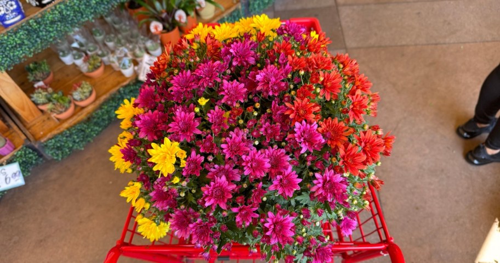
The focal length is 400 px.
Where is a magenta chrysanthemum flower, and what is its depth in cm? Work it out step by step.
Position in the image: (218, 192)
Edges: (205, 203), (231, 182)
Apparent span = √((231 − 205)² + (203 − 182)²) = 33 px
Real span ≈ 5.1 cm
Distance = focal length × real span ÷ apparent span = 400 × 5.1 ÷ 33 = 61.8 cm
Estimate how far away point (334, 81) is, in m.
0.647
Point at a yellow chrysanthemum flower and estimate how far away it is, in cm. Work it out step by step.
Position in the image: (164, 156)
Edges: (162, 172), (167, 138)
Apparent span = √((167 − 162)² + (172 − 138)²) = 34 px
Real span ≈ 5.4 cm
Distance = focal length × real span ÷ apparent span = 400 × 5.4 ÷ 34 = 63.5 cm
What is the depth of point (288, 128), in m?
0.642
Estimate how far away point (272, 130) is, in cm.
63.0
